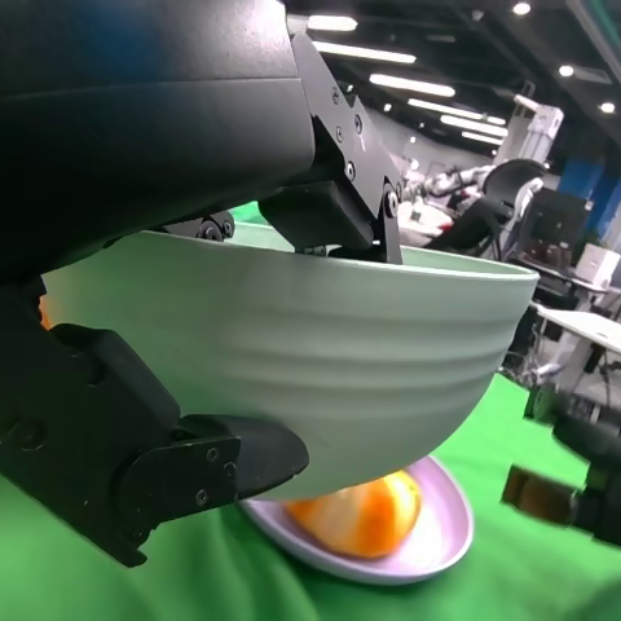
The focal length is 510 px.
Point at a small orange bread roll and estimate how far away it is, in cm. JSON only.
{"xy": [364, 520], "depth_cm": 33.8}
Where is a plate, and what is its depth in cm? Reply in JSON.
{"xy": [439, 540], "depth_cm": 38.0}
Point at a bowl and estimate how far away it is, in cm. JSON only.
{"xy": [370, 359], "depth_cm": 10.3}
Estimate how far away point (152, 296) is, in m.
0.096
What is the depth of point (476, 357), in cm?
12.2
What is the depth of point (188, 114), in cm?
5.7
